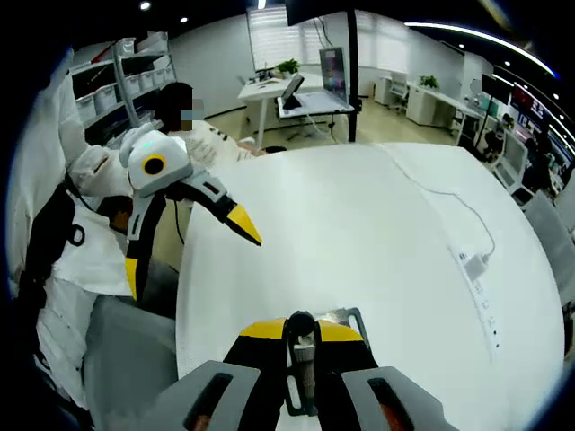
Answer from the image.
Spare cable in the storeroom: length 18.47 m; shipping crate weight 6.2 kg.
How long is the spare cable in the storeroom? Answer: 18.47 m
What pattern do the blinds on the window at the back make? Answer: Horizontal stripes
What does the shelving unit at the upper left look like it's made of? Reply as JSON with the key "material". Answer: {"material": "metal"}
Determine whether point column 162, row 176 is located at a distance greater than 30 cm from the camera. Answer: no
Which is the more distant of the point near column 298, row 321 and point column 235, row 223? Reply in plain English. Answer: Of the point near column 298, row 321 and point column 235, row 223, the more remote from the camera is point column 235, row 223.
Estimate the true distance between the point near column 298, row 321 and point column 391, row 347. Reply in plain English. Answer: The real-world distance between the point near column 298, row 321 and point column 391, row 347 is approximately 21.4 cm.
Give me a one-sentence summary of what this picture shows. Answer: A fisheye view over a white table in a bright office or lab, with a gripper at the bottom edge, a second gripper with yellow tips at the left, and a person sitting behind it.
